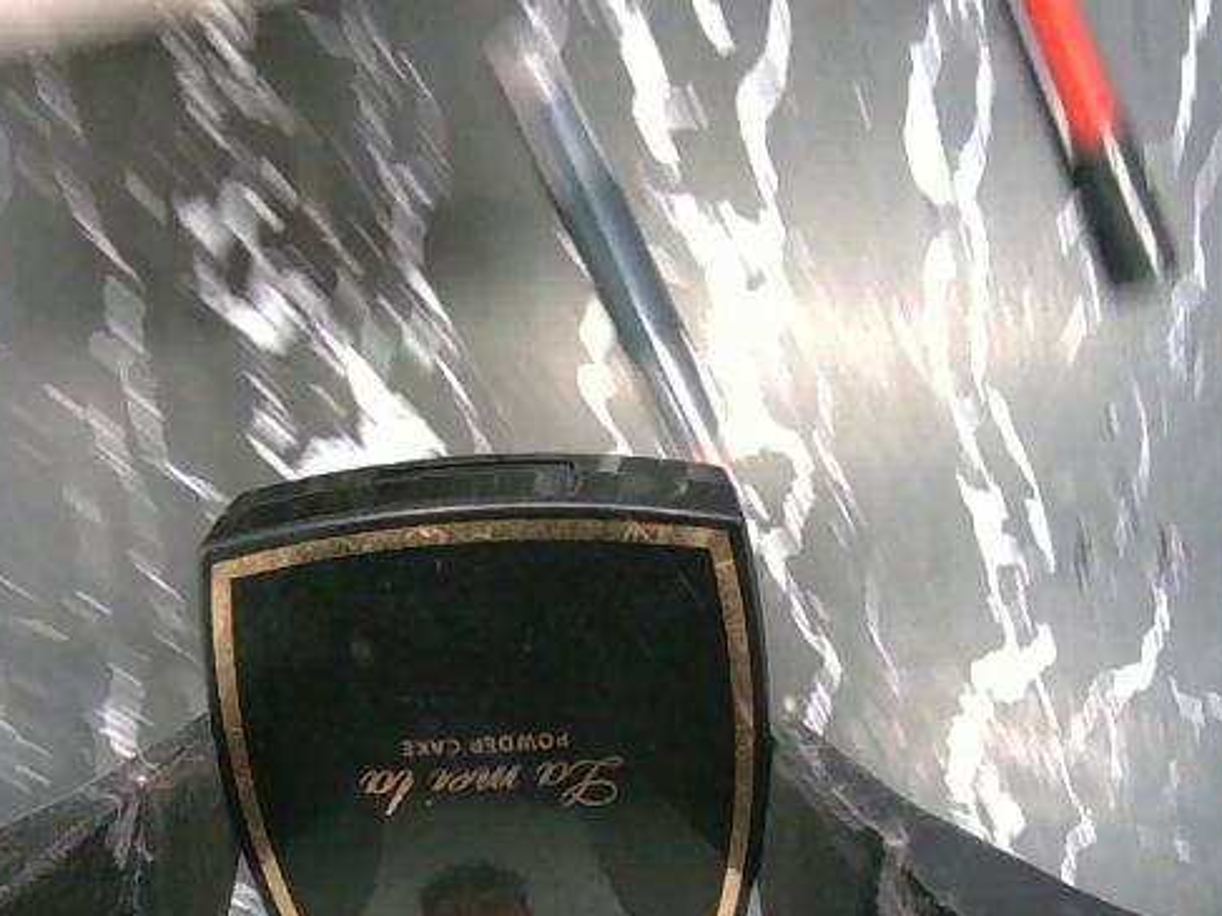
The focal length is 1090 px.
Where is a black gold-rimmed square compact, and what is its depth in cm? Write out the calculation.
Pixel: (488, 716)
Endpoints: (220, 732), (763, 693)
Size in the image = √((763 − 220)² + (732 − 693)²) = 544 px
Actual size ≈ 6.5 cm
Depth = focal length × actual size / size in the image = 1090 × 6.5 / 544 = 13.0 cm
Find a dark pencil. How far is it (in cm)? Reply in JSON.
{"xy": [613, 239], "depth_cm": 28.4}
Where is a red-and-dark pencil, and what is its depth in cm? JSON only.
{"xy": [1077, 114], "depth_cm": 26.4}
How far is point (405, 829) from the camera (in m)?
0.132
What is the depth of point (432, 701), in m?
0.127
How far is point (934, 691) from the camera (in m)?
0.294
